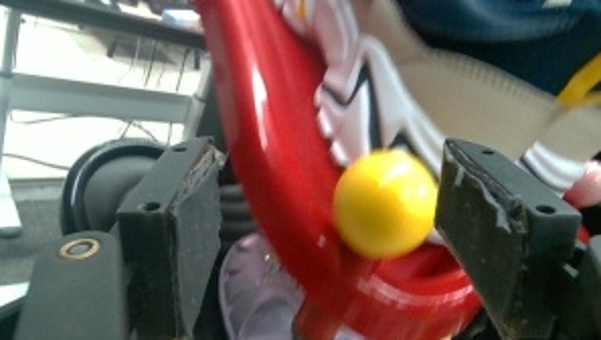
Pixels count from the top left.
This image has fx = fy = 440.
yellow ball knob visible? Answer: Yes.
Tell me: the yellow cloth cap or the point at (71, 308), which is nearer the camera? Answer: I'd need a view that shows the yellow cloth cap, and this one doesn't.
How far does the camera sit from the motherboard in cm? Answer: I don't see any motherboard in this image.
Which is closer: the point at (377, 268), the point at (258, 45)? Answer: That's the point at (377, 268).
